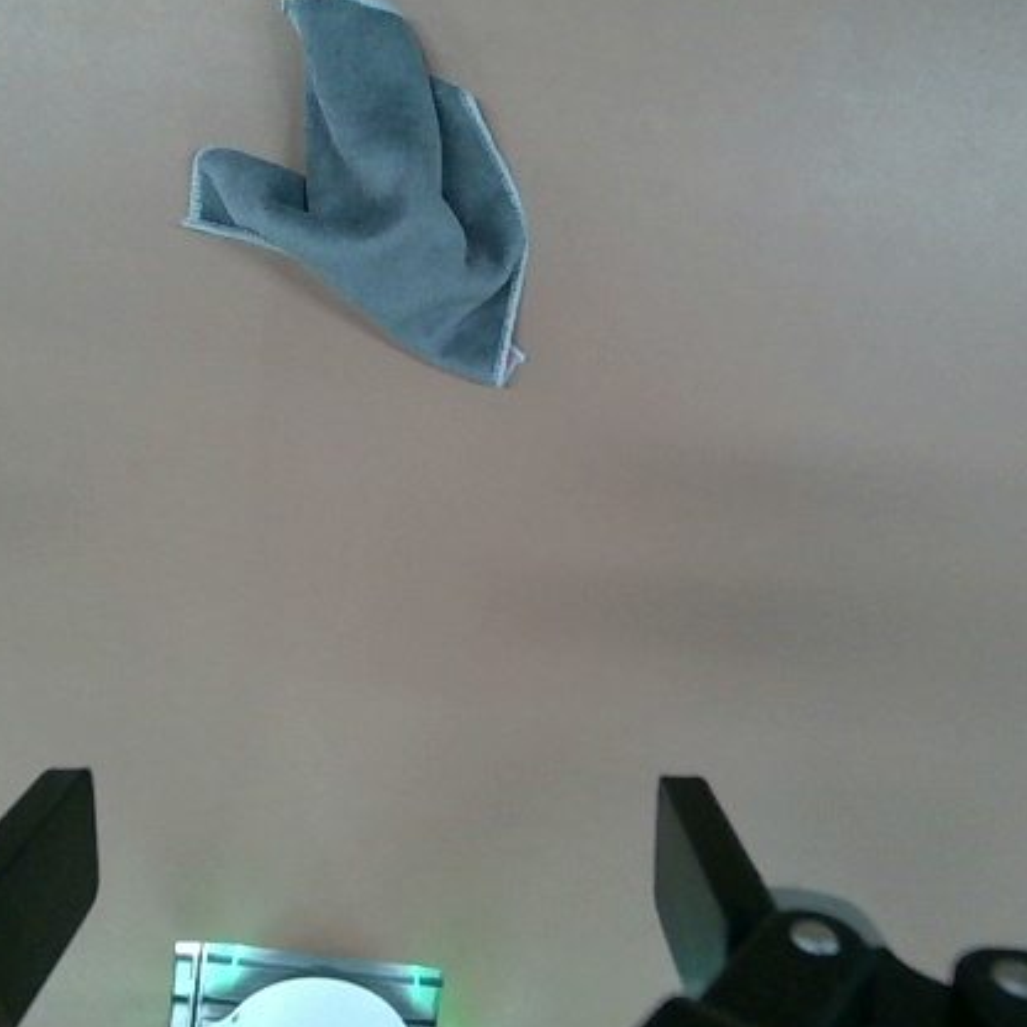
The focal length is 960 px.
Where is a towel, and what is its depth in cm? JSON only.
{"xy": [406, 220], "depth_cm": 50.7}
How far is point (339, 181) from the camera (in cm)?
52.2
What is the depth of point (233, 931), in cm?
68.9
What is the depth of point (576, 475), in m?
0.601
